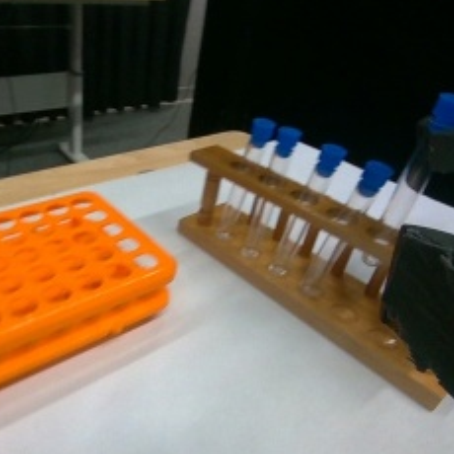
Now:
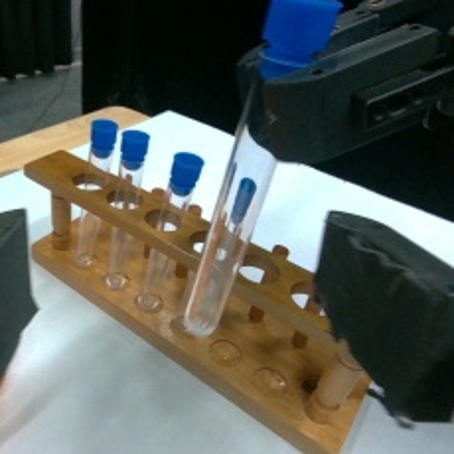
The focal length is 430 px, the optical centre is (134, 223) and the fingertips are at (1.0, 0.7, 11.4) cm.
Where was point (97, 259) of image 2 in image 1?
[234, 236]
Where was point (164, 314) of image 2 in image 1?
[291, 281]
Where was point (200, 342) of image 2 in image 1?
[322, 304]
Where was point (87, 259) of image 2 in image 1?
[226, 235]
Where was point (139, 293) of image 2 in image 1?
[269, 263]
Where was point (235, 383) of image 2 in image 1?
[353, 336]
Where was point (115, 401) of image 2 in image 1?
[248, 335]
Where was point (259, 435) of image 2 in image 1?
[370, 378]
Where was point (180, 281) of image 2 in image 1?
[304, 260]
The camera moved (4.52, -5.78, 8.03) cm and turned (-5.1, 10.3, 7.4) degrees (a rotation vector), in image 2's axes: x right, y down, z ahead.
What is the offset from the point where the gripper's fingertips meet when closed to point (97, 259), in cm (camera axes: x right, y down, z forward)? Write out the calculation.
Match in image 1: (234, 236)
Lens distortion: small
Corrected for the turn = (234, 236) rotated by (5.1, -10.3, -7.4) degrees = (154, 190)
Disparity in y = 190 - 259 = -69 px
Pixels from centre = 190 - 223 = -33 px
Depth = (focal length × move down - pixels from centre × move ahead) / disparity = (430 × (-5.78) - (-33) × 8.03) / (-69) = (-2485.4 - (-264.99)) / (-69) = -2220.41 / (-69) = 32.2 cm
Right of the camera = (x - centre x) × depth / focal length = (97 - 134) × 32.2 / 430 = -2.8 cm
Down from the camera = (y - centre y) × depth / focal length = (259 - 223) × 32.2 / 430 = 2.7 cm
Offset = (right, down, depth) - fingertips = (-2.8, 2.7, 32.2) - (1.0, 0.7, 11.4) = (-3.8, 2.0, 20.8) cm
Between the fingers? no
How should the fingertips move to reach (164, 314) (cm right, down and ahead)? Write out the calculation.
Match in image 1: (291, 281)
Lens distortion: small
Corrected for the turn = (291, 281) rotated by (5.1, -10.3, -7.4) degrees = (211, 226)
Disparity in y = 226 - 314 = -88 px
Pixels from centre = 226 - 223 = 3 px
Depth = (focal length × move down - pixels from centre × move ahead) / disparity = (430 × (-5.78) - 3 × 8.03) / (-88) = (-2485.4 - 24.09) / (-88) = -2509.49 / (-88) = 28.5 cm
Right of the camera = (x - centre x) × depth / focal length = (164 - 134) × 28.5 / 430 = 2.0 cm
Down from the camera = (y - centre y) × depth / focal length = (314 - 223) × 28.5 / 430 = 6.0 cm
Offset = (right, down, depth) - fingertips = (2.0, 6.0, 28.5) - (1.0, 0.7, 11.4) = (1.0, 5.3, 17.1) cm
Between the fingers? no
